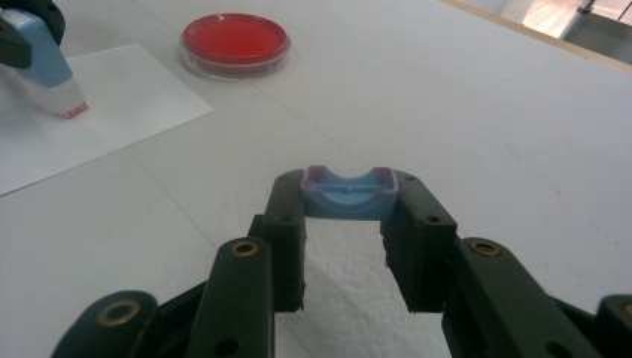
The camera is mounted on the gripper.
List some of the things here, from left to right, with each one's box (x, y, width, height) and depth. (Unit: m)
white paper sheet: [0, 45, 213, 150]; 0.200 m
red petri dish: [182, 13, 109, 65]; 0.230 m

